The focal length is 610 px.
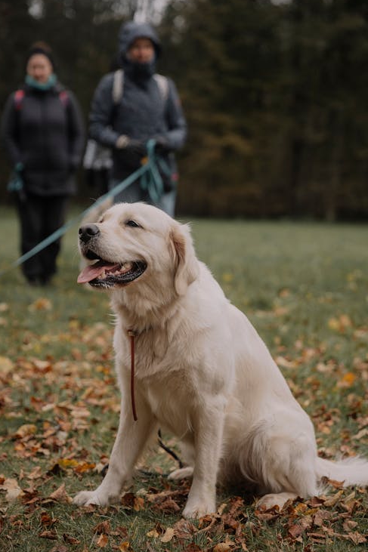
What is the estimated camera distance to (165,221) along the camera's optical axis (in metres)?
2.78

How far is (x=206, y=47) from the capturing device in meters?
29.8

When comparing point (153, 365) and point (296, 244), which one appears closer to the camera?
point (153, 365)

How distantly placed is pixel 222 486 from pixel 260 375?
64 centimetres

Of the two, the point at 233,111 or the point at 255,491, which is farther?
the point at 233,111

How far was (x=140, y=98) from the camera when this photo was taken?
228 inches

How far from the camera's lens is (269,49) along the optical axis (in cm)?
3031

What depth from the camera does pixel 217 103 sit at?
30354 millimetres

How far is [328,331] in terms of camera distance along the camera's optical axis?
5.86 meters

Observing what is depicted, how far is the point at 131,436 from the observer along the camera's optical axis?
297 cm

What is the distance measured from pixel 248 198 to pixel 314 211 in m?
3.23

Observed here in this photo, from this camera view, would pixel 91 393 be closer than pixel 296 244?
Yes

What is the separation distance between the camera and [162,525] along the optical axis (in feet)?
8.61

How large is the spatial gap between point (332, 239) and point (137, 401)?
1418 cm

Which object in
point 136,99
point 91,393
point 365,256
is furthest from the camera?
point 365,256

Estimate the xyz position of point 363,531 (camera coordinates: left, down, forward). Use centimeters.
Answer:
(-76, 108, 260)

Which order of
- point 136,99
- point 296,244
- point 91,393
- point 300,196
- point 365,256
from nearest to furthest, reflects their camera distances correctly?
point 91,393 → point 136,99 → point 365,256 → point 296,244 → point 300,196

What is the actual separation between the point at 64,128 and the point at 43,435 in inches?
196

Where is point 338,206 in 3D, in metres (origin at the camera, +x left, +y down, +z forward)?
(-7.34, -3.29, 29.00)

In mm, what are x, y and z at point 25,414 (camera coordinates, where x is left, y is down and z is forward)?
(1022, 896, 3939)

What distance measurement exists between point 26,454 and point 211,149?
27.1 meters

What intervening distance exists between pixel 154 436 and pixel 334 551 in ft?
3.31

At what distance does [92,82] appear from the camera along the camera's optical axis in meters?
30.8
